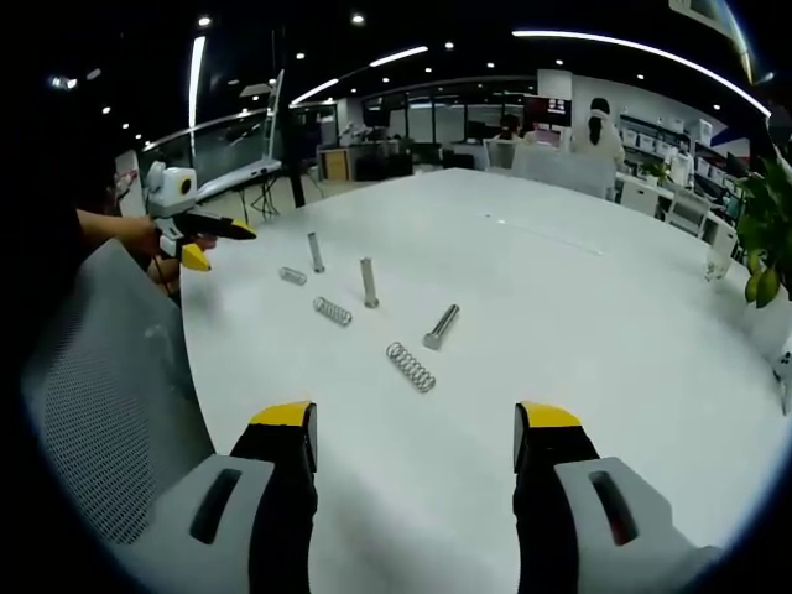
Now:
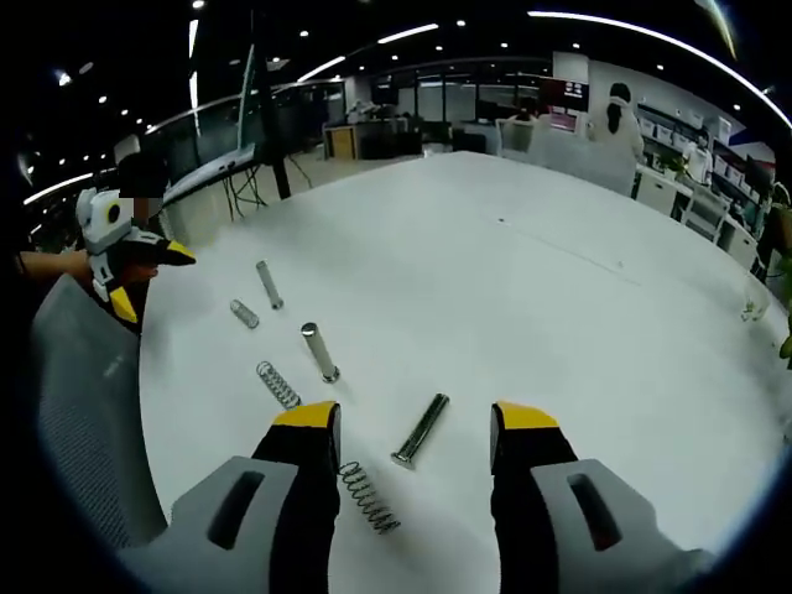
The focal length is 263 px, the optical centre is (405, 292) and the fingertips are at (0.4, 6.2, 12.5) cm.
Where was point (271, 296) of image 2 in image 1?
[316, 262]
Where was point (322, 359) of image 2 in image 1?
[369, 287]
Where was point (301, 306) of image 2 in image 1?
[340, 269]
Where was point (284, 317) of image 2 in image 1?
[326, 277]
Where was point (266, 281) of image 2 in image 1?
[314, 249]
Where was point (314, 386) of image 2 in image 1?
[360, 311]
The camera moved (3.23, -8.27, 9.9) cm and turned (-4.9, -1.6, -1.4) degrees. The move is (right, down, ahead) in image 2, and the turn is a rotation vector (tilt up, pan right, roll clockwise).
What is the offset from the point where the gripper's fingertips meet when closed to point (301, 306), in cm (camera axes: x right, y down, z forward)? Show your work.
Match in image 1: (340, 269)
Lens distortion: small
Corrected for the turn = (340, 269) rotated by (4.9, 1.6, 1.4) degrees = (348, 245)
Disparity in y = 245 - 306 = -61 px
Pixels from centre = 245 - 292 = -47 px
Depth = (focal length × move down - pixels from centre × move ahead) / disparity = (263 × (-8.27) - (-47) × 9.9) / (-61) = (-2175.01 - (-465.3)) / (-61) = -1709.71 / (-61) = 28.0 cm
Right of the camera ≈ -11.8 cm
Down from the camera ≈ 1.5 cm
From the fingertips = (right, down, depth) - fingertips = (-11.8, 1.5, 28.0) - (0.4, 6.2, 12.5) = (-12.2, -4.7, 15.5) cm
Between the fingers? no
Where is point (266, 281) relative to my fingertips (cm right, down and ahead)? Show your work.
Match in image 1: (314, 249)
Lens distortion: too large to triangulate
Depth ≈ 24.9 cm
Right of the camera ≈ -14.6 cm
Down from the camera ≈ -1.2 cm
From the fingertips = (right, down, depth) - fingertips = (-14.6, -1.2, 24.9) - (0.4, 6.2, 12.5) = (-15.0, -7.4, 12.4) cm
Between the fingers? no
